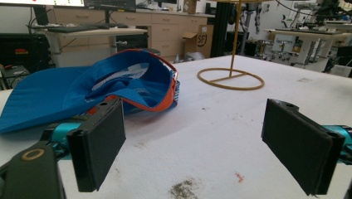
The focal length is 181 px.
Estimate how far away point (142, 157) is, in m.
0.19
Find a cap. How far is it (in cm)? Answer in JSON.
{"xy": [103, 89], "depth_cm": 28.5}
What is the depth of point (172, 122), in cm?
25.2
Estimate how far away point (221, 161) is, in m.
0.19
